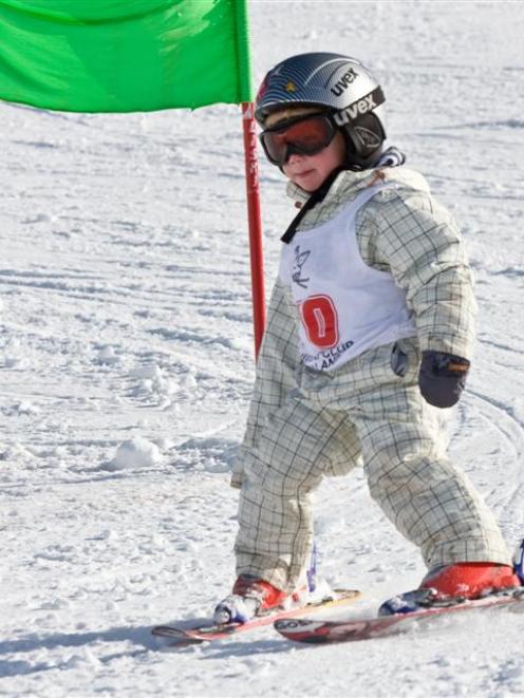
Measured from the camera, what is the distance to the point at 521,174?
836 inches

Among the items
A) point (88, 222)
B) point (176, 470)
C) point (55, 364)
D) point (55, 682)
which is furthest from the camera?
point (88, 222)

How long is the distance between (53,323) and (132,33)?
507 centimetres

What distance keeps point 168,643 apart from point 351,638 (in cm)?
51

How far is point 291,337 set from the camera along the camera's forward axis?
8.16m

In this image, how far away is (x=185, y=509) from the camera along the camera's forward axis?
10.3 meters

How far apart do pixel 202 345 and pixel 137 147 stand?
955 centimetres

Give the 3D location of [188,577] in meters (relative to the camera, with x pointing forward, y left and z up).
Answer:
(8.78, 0.20, -0.64)

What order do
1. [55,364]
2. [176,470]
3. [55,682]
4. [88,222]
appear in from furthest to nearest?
[88,222] → [55,364] → [176,470] → [55,682]

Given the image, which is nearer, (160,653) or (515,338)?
(160,653)

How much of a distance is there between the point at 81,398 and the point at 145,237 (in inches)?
236

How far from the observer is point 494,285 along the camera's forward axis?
54.0 feet

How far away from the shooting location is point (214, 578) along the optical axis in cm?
877

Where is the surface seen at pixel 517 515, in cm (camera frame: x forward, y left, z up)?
(970, -79, -51)

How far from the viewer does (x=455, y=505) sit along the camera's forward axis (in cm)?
739

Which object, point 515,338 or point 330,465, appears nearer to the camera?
point 330,465

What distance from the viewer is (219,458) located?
11484mm

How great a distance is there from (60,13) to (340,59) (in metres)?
3.39

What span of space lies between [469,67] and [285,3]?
7746 mm

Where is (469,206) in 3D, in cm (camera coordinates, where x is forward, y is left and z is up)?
(1980, -130, 90)

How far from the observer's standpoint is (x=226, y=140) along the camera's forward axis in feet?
80.8

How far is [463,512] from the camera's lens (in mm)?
7391
